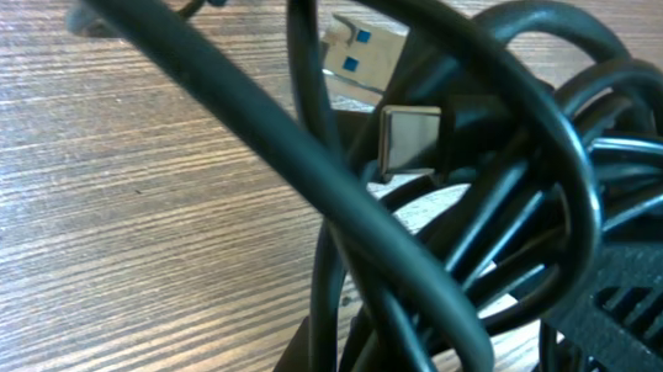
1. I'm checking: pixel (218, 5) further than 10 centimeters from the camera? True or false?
True.
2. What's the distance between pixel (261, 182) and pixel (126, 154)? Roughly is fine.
5 centimeters.
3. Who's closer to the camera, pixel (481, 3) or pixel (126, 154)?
Pixel (126, 154).
